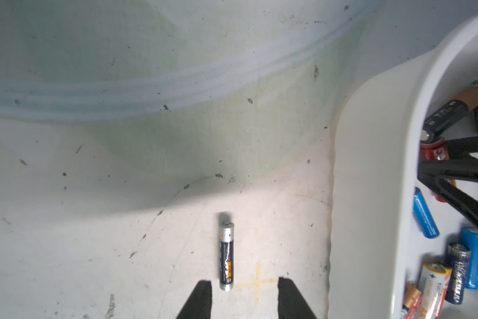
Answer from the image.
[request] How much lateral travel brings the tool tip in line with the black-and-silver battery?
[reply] 1.2 cm left.
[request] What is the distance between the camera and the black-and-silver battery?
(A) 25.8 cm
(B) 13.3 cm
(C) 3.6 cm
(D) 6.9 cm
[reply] (B)
